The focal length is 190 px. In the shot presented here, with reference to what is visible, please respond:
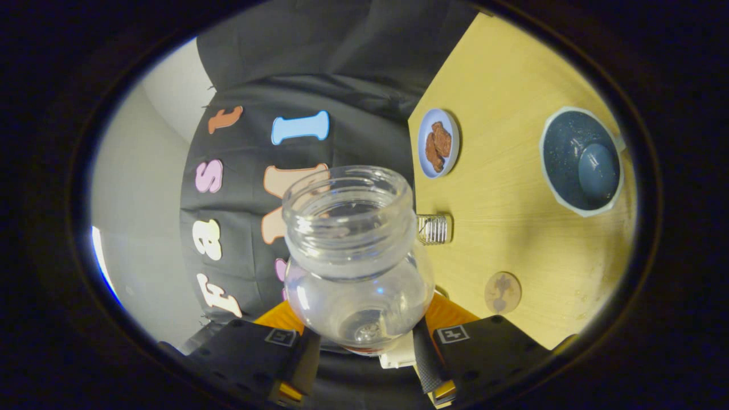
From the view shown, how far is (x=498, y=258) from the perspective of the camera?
235 millimetres

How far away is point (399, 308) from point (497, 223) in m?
0.257

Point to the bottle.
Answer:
(357, 267)

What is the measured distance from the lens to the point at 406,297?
80mm

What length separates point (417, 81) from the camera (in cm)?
71.5

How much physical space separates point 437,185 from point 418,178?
121mm

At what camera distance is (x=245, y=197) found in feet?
2.349

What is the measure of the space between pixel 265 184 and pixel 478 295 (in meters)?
0.853

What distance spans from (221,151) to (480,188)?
1153 mm

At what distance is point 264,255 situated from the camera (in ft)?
2.313

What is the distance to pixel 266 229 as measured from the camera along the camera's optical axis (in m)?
0.708

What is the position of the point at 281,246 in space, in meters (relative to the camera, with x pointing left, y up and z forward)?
(0.370, -0.166, 0.709)

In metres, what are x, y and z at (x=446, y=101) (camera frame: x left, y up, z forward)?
(-0.197, 0.326, 0.369)

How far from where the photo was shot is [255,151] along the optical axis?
73.5 centimetres

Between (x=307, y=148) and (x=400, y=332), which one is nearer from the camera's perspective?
(x=400, y=332)

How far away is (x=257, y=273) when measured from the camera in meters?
0.700

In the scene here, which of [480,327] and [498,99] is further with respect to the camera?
[498,99]

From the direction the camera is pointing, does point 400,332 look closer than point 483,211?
Yes
